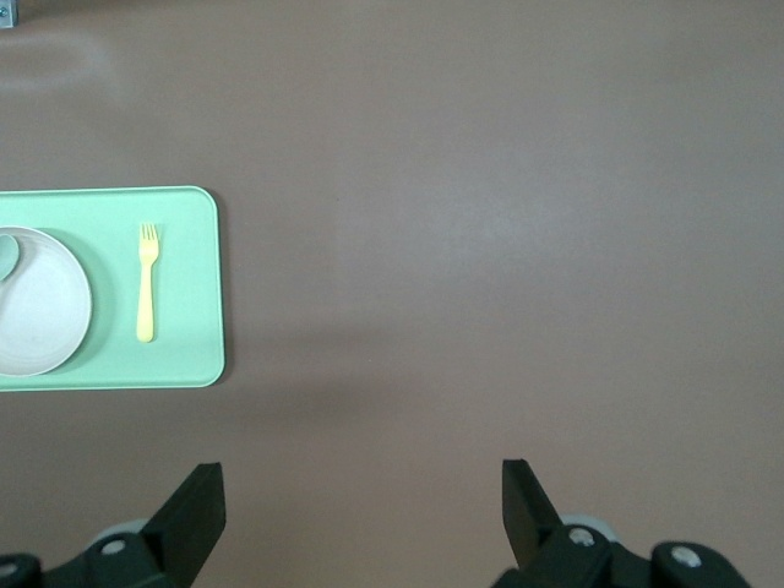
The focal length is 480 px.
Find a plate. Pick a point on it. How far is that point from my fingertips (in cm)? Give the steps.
Where the fingertips would meet: at (363, 468), depth ~ 16.4 cm
Plate: at (44, 294), depth ~ 62.8 cm
Ahead = object depth - fingertip depth = 62.8 - 16.4 = 46.4 cm
Right of the fingertips ~ -45.8 cm
Down from the fingertips ~ -6.2 cm
Straight-line distance = sqrt(ahead**2 + right**2 + down**2) = sqrt(46.4**2 + (-45.8)**2 + (-6.2)**2) = 65.5 cm
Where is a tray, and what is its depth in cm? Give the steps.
Pixel: (96, 223)
Edge pixels: (108, 189), (112, 388)
Span in the image = sqrt((112 - 108)**2 + (388 - 189)**2) = 199 px
Actual span ~ 26.8 cm
Depth = focal length * actual span / span in the image = 480 * 26.8 / 199 = 64.6 cm
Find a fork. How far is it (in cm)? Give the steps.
Pixel: (148, 235)
Edge pixels: (147, 342), (149, 223)
Span in the image = sqrt((149 - 147)**2 + (342 - 223)**2) = 119 px
Actual span ~ 15.8 cm
Depth = focal length * actual span / span in the image = 480 * 15.8 / 119 = 63.7 cm
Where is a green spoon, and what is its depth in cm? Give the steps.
Pixel: (9, 248)
Edge pixels: (9, 235), (9, 273)
Span in the image = 273 - 235 = 38 px
Actual span ~ 5.0 cm
Depth = focal length * actual span / span in the image = 480 * 5.0 / 38 = 63.2 cm
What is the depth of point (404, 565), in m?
0.647
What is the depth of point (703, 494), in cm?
63.2
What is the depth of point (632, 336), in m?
0.622
